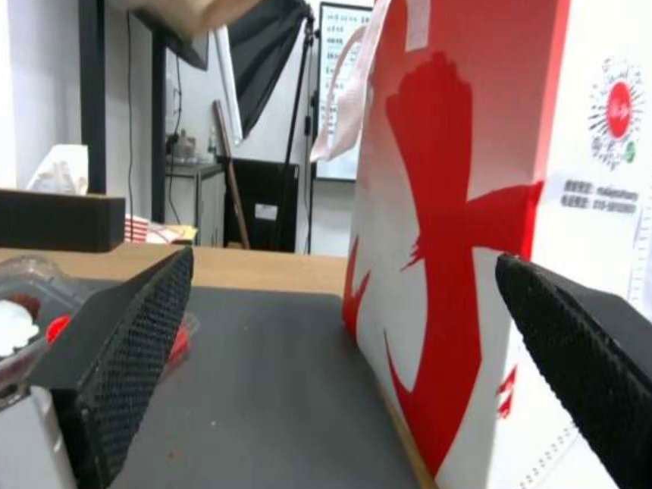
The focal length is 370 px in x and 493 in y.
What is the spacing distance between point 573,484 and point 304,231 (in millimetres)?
2608

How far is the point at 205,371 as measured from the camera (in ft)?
1.174

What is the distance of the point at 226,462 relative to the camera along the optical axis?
25.8cm

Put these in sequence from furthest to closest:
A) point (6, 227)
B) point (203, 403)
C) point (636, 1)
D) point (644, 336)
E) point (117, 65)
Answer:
point (117, 65) → point (6, 227) → point (203, 403) → point (636, 1) → point (644, 336)

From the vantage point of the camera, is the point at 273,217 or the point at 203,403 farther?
the point at 273,217

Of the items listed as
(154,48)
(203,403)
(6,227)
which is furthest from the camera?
(154,48)

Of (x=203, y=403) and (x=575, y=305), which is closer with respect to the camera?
(x=575, y=305)

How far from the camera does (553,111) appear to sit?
0.182 metres

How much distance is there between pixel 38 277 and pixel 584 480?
495 millimetres

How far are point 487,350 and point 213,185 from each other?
2.158m

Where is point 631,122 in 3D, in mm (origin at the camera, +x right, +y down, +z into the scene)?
(160, -48, 197)

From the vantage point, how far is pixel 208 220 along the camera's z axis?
2.107 meters

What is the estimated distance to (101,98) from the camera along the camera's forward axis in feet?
2.797

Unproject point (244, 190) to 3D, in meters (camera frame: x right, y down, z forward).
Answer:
(-0.601, -0.297, 2.685)

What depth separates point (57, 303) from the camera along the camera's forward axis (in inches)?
15.13

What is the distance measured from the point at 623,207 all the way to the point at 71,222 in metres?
0.758

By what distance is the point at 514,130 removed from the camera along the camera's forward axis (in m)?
0.194

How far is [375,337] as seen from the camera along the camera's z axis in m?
0.366

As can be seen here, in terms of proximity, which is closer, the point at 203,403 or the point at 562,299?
the point at 562,299

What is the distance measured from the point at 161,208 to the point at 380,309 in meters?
1.254

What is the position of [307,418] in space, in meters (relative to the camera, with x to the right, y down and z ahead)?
(-0.016, 0.110, 0.310)

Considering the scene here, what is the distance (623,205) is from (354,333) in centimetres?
28.8

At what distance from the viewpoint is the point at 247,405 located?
1.042 ft
